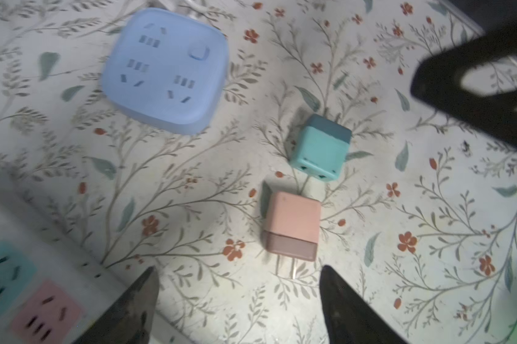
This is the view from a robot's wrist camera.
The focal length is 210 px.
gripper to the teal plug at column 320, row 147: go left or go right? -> right
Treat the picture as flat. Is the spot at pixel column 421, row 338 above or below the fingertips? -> below
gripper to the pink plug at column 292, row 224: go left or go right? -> right
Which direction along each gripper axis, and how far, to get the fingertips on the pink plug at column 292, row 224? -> right 4.5 cm, then down 2.9 cm, then forward 6.4 cm
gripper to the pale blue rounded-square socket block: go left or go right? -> left
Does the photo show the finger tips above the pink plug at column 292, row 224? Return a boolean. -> false
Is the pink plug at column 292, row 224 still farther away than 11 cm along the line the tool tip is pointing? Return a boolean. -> false
